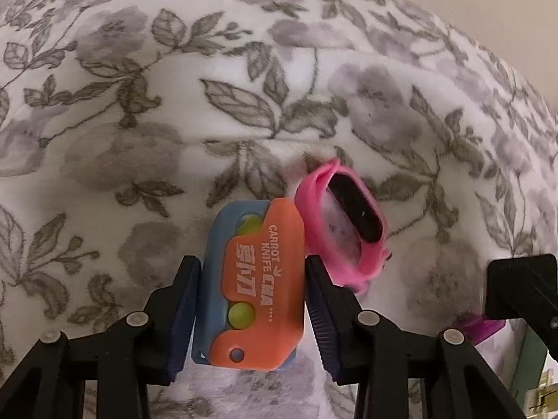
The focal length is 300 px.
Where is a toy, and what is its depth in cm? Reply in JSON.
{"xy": [248, 325], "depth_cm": 9.7}
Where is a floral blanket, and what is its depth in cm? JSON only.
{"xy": [58, 140], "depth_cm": 15.8}
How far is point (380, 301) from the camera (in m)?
0.144
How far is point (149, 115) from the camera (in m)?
0.169
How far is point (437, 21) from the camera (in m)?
0.240
